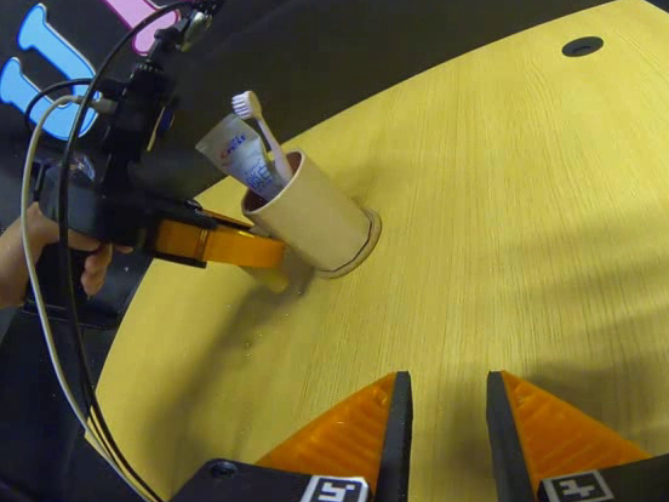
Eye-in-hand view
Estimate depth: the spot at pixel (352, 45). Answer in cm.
50.7 cm.

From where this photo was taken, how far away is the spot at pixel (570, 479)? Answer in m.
0.064 m.

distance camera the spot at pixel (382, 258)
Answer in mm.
341 mm.

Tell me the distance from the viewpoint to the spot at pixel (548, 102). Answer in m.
0.309 m.

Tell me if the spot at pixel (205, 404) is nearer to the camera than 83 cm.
Yes.

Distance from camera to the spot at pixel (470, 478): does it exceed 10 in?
No.

